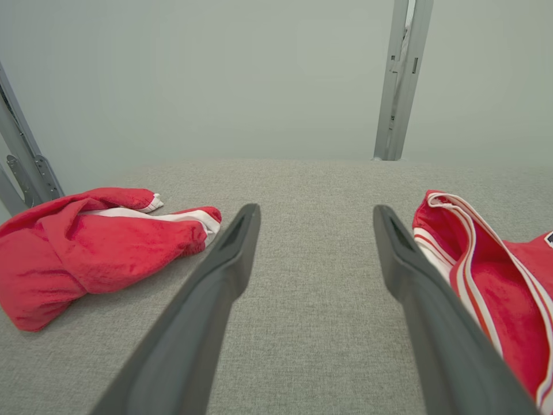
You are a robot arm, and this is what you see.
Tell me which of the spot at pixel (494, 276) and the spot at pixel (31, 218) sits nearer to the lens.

It looks like the spot at pixel (494, 276) is nearer.

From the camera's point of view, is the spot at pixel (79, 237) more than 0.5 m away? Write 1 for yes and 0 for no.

0

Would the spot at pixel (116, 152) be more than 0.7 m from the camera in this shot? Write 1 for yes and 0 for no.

1

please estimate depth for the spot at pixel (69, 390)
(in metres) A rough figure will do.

I'd say 0.20 m.

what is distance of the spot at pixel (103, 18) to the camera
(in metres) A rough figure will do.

Depth: 0.66 m.

